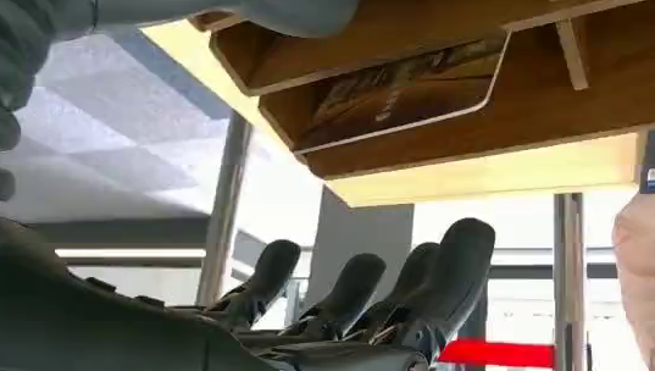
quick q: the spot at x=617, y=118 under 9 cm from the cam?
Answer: No
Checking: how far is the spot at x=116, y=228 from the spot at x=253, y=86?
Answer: About 348.4 cm, straight-line.
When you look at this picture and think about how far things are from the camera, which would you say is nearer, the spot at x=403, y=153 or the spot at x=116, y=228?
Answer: The spot at x=403, y=153 is in front.
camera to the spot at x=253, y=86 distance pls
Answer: Estimated at 17.4 cm.
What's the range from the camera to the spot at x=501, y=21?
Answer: I'd estimate 12.5 cm.
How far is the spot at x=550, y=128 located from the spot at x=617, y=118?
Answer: Close to 1.7 cm.
